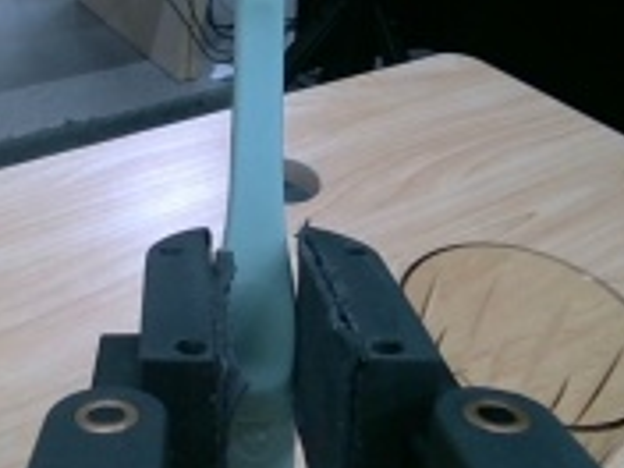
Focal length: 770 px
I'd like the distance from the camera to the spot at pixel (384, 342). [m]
0.081 m
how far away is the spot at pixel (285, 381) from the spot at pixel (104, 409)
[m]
0.033 m
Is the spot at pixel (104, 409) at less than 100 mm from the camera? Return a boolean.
true
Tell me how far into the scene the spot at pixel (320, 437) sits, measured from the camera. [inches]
3.5 in
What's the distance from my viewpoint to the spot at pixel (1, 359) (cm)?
32.1 cm
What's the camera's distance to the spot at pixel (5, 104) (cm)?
158.3 cm
